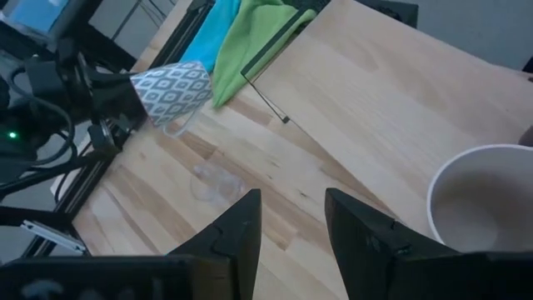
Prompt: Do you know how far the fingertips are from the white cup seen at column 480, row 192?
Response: 188 millimeters

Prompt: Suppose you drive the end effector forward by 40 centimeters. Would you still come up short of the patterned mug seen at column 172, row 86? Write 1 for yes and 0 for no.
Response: 0

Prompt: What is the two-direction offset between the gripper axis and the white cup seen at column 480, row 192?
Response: right 157 millimeters, then down 49 millimeters

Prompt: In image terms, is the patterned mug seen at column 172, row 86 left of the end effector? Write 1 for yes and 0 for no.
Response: 1

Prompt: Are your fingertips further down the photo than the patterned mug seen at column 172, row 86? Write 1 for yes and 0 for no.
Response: 1

